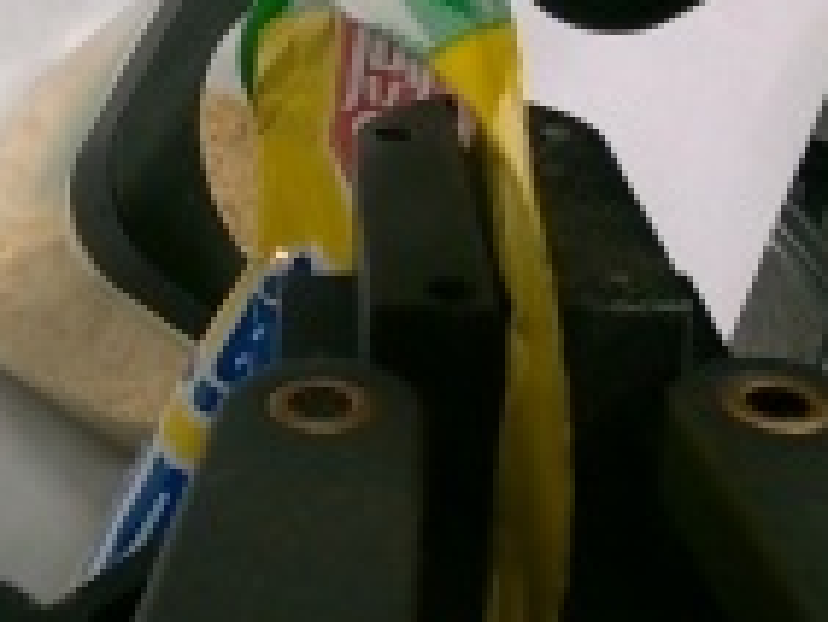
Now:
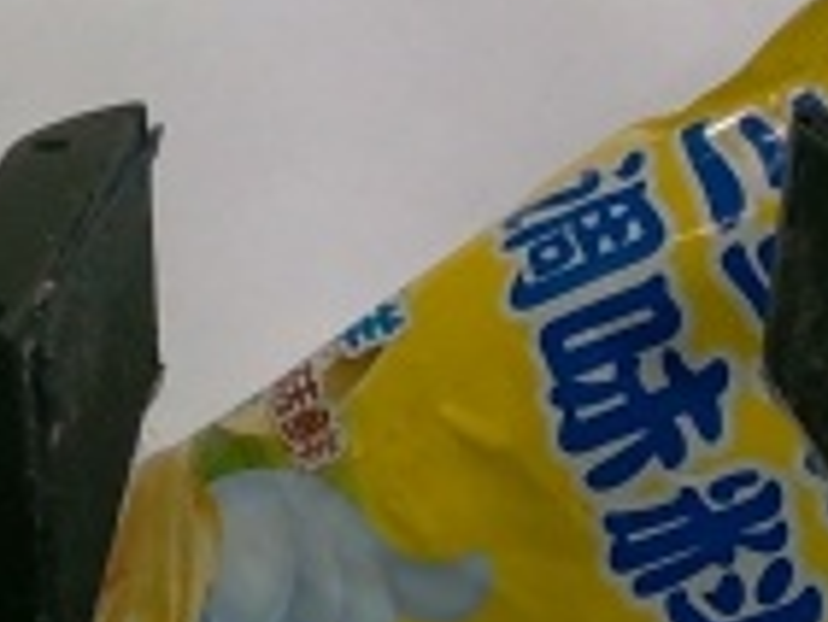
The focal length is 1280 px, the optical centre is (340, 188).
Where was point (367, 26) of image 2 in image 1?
out of view
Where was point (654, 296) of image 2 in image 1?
moved
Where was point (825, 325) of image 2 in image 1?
on the gripper
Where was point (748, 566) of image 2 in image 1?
out of view
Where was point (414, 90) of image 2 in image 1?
out of view
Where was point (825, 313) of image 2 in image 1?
on the gripper
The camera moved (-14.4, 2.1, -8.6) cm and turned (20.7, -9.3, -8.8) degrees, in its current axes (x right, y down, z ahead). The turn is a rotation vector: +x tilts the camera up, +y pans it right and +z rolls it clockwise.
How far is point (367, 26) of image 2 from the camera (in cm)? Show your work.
Same point in image 1: out of view, so can't triangulate
Depth: about 33.1 cm
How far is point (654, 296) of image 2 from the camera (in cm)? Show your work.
Same point in image 1: it moved, so can't triangulate
Depth: about 14.6 cm
